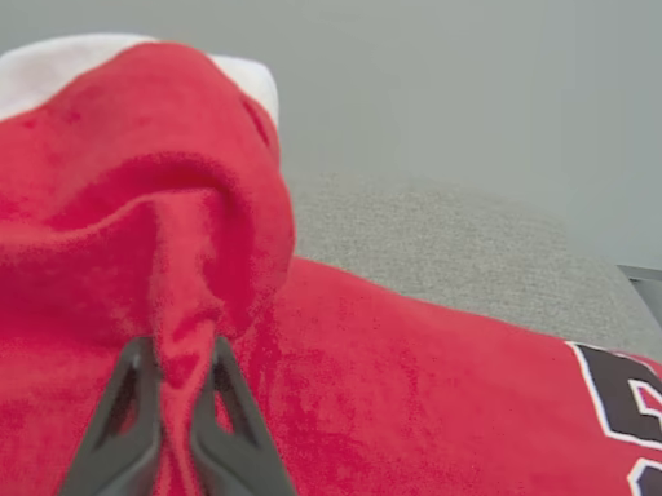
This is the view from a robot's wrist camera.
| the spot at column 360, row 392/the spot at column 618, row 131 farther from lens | spot at column 618, row 131 |
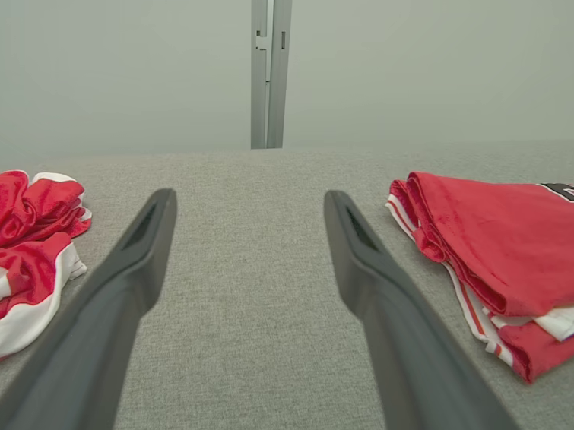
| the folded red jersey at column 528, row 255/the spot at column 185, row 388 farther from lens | folded red jersey at column 528, row 255 |
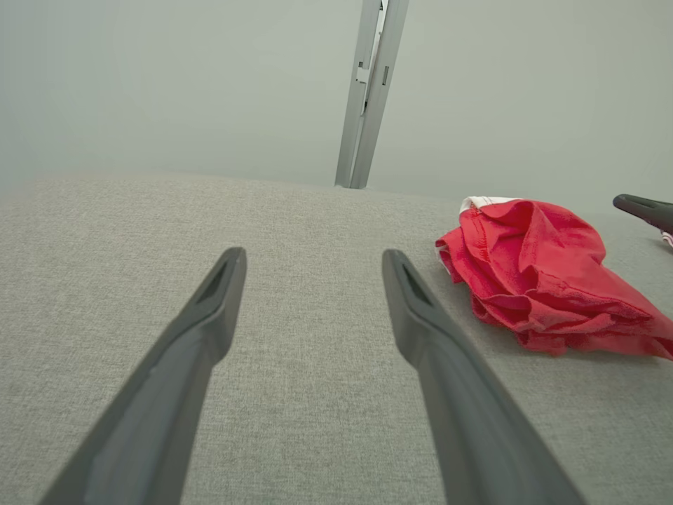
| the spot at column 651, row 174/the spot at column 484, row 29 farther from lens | spot at column 651, row 174 |
